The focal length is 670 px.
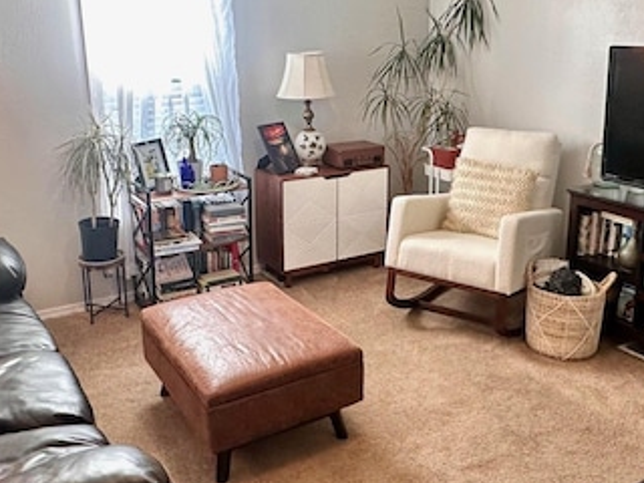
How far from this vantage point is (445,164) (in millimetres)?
4087

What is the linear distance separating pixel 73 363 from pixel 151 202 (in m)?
0.85

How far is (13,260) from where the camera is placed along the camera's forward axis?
112 inches

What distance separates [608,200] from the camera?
3094 mm

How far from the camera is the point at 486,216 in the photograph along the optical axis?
139 inches

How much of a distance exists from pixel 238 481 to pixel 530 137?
2.34 metres

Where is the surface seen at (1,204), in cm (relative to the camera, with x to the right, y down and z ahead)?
(-161, -20, 343)

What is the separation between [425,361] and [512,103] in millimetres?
1789

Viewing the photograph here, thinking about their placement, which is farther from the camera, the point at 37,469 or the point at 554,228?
the point at 554,228

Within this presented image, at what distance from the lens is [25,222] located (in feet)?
11.5

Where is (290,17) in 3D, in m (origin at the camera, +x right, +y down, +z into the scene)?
(-0.19, -1.37, 3.99)

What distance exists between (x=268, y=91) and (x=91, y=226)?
133 cm

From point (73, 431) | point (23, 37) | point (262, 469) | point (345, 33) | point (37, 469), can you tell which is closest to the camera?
point (37, 469)

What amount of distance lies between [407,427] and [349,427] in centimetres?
22

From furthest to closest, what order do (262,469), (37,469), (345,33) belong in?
(345,33) > (262,469) > (37,469)

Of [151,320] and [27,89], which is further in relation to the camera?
[27,89]

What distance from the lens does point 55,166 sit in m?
3.51

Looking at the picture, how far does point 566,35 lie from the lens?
3552mm

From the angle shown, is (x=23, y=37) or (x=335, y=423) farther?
(x=23, y=37)

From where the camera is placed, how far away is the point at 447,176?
409cm

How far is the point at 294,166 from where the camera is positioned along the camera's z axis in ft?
13.2

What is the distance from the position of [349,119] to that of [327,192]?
67cm

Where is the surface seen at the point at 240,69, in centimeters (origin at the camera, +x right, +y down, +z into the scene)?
(-48, -103, 391)
